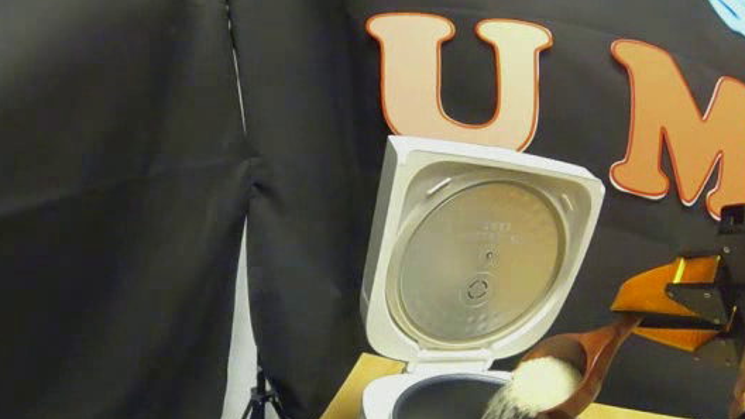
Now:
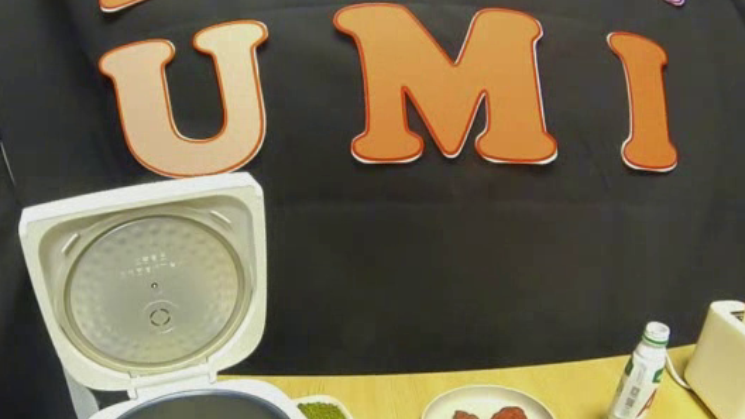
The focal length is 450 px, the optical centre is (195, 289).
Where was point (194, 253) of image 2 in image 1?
[533, 232]
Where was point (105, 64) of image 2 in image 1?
[373, 25]
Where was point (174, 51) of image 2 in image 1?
[453, 32]
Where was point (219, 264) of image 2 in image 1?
[547, 250]
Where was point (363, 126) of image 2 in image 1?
[624, 154]
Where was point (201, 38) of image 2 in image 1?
[484, 27]
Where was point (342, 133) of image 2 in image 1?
[602, 155]
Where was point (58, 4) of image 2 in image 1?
out of view
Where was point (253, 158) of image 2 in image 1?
hidden
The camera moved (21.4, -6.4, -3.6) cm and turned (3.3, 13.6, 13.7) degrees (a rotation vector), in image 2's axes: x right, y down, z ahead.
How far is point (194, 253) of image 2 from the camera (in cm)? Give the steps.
Same point in image 1: (533, 232)
Lens distortion: too large to triangulate
Depth ≈ 44.5 cm
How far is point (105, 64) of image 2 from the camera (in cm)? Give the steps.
Same point in image 1: (373, 25)
Lens distortion: too large to triangulate
Depth ≈ 77.9 cm
